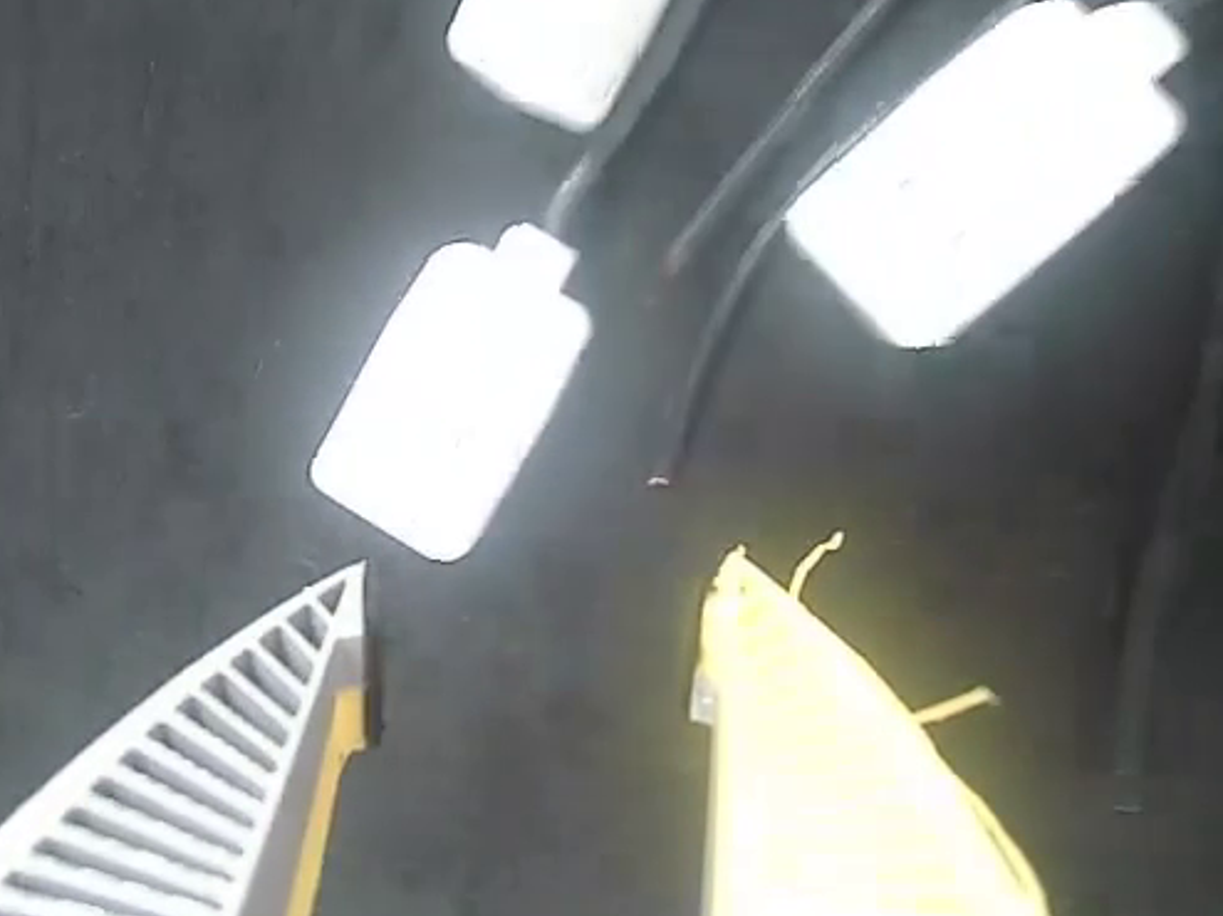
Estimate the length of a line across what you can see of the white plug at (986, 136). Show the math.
Real size ≈ 3.2 cm
Endpoints: (931, 76), (1074, 234)
Size in pixels = √((1074 − 931)² + (234 − 76)²) = 213 px
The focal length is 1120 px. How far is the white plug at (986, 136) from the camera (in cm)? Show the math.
Distance from the camera = focal length × real size / size in pixels = 1120 × 3.2 / 213 = 16.8 cm
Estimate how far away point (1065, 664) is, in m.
0.184
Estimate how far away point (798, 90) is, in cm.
18.7
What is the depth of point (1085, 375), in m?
0.180
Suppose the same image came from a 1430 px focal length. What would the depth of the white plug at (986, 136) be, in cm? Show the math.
Distance from the camera = focal length × real size / size in pixels = 1430 × 3.2 / 213 = 21.5 cm
